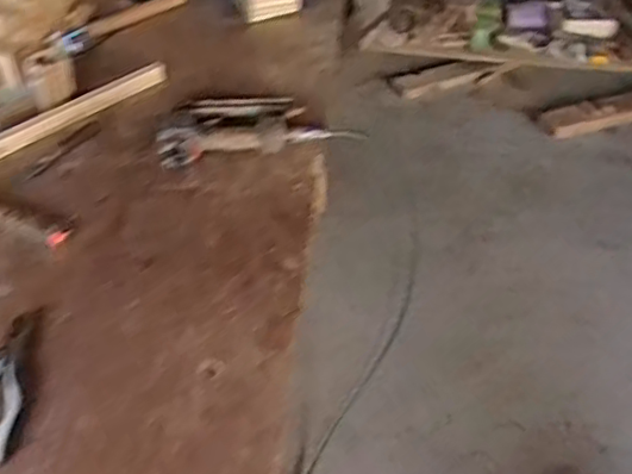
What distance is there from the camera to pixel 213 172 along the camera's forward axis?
3.478ft

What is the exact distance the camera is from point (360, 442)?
59.36 inches

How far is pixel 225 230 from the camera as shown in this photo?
957 millimetres

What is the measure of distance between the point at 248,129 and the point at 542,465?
941 millimetres

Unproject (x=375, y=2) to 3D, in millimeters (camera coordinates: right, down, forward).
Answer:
(184, -725, 2191)

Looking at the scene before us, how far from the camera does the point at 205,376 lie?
807 mm

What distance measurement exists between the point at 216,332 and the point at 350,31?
156.7 cm

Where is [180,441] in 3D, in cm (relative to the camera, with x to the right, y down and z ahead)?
(-14.3, 21.5, 73.9)

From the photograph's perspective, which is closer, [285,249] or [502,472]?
[285,249]

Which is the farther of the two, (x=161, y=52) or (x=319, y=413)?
(x=319, y=413)

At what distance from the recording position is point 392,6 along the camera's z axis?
2246 millimetres

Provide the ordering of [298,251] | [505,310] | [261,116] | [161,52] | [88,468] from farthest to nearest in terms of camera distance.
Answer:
[505,310], [161,52], [261,116], [298,251], [88,468]

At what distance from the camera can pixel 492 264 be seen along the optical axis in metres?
1.66

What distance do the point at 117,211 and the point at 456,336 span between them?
88.0 cm

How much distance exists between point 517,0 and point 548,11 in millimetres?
159

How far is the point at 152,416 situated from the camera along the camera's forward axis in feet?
2.49

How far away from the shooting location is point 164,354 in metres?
0.82

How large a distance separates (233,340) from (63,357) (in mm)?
198

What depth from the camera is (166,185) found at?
1043 mm

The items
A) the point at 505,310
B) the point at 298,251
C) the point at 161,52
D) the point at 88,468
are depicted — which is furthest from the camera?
the point at 505,310

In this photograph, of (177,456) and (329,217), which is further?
(329,217)

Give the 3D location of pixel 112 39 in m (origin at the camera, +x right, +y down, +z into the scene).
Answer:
(-0.392, -0.380, 1.348)

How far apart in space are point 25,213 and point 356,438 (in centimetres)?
85.9
